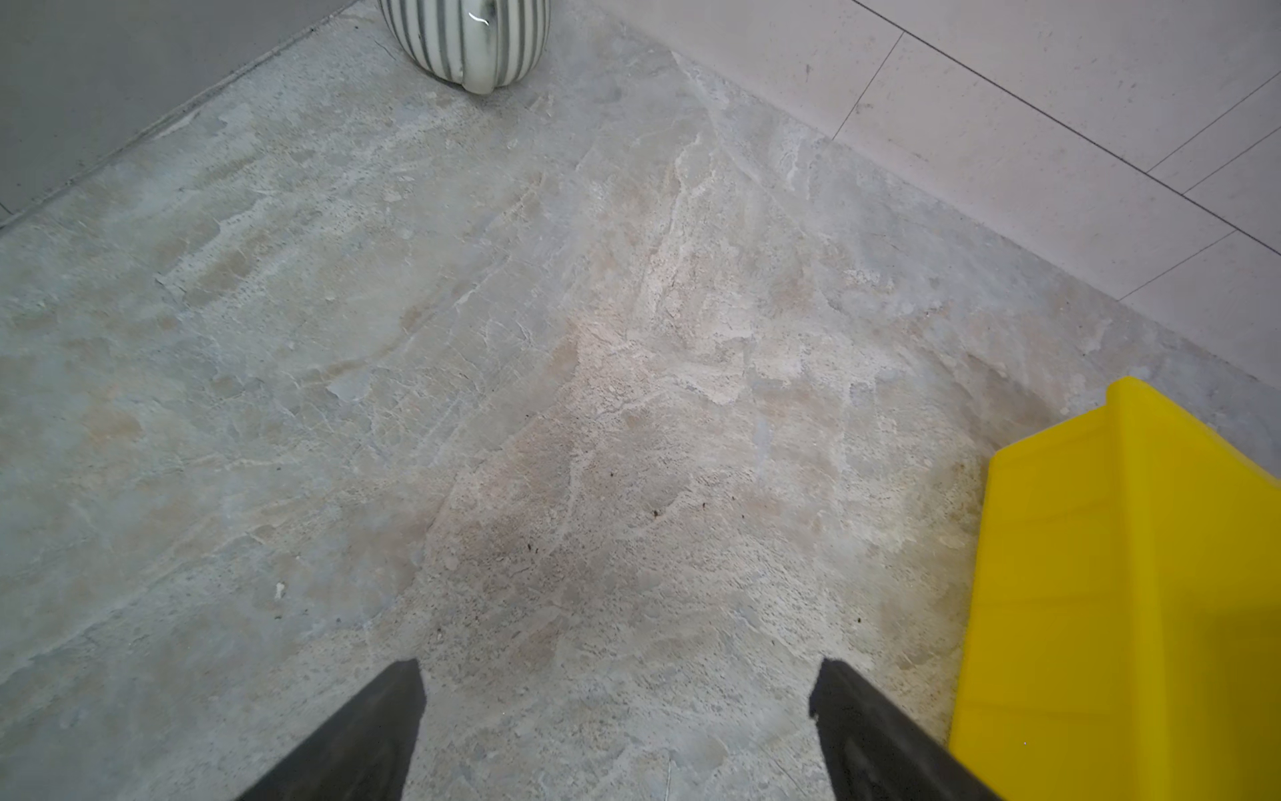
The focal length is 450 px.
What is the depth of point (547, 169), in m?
0.28
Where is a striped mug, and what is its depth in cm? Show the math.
Location: (474, 43)
Opposite edges: (401, 47), (543, 47)
Size in pixels = 543 - 401 = 142 px
Actual size ≈ 8.0 cm
Distance = focal length · actual size / size in pixels = 450 · 8.0 / 142 = 25.4 cm
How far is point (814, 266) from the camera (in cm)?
31.1
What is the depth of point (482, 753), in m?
0.15
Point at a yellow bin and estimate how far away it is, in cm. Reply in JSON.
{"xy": [1118, 693], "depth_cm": 15.4}
